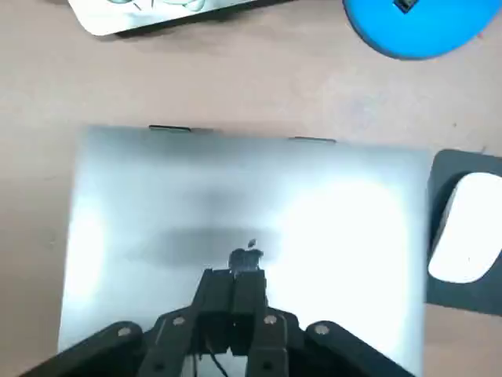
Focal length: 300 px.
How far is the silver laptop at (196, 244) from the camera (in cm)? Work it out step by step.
Actual size ~ 31.1 cm
Opposite edges: (69, 236), (424, 261)
Apparent size = sqrt((424 - 69)**2 + (261 - 236)**2) = 356 px
Distance from the camera = focal length * actual size / apparent size = 300 * 31.1 / 356 = 26.2 cm
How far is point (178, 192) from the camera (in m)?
0.271
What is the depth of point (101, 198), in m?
0.271
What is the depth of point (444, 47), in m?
0.264
